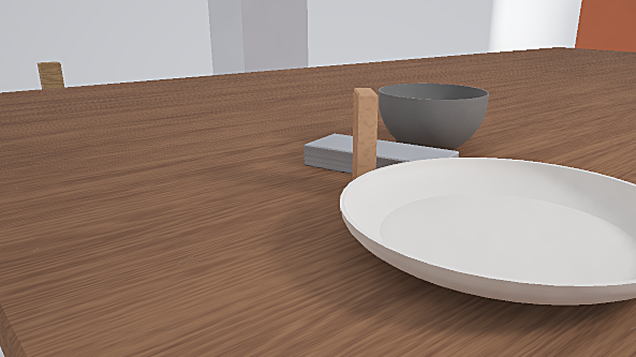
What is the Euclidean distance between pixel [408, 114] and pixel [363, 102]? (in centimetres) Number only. 9.4
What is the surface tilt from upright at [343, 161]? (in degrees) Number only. 0
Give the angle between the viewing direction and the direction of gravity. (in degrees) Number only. 72
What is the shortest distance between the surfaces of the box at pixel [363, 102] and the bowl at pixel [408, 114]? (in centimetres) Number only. 6.5
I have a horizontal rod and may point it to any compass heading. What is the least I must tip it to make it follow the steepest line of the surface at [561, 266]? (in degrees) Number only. 0
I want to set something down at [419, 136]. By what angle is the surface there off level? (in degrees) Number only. 57
